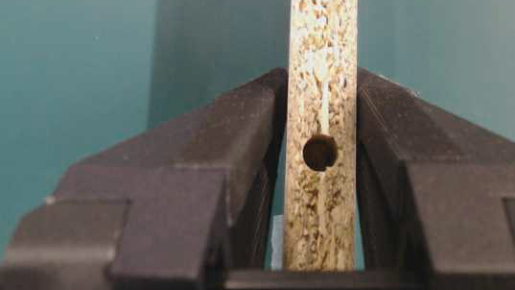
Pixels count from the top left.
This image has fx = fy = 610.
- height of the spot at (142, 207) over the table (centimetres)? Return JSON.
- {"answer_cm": 11.2}
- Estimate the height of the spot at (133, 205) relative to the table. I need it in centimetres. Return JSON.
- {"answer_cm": 11.2}
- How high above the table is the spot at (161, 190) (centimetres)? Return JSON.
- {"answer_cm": 11.0}
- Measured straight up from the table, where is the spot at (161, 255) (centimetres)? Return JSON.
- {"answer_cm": 11.8}
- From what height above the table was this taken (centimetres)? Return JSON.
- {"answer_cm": 17.6}
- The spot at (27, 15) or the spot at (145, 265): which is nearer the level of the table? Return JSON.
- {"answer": "spot at (27, 15)"}
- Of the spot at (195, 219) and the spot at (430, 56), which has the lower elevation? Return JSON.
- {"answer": "spot at (430, 56)"}
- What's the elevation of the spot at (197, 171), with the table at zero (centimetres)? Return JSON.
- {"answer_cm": 10.8}
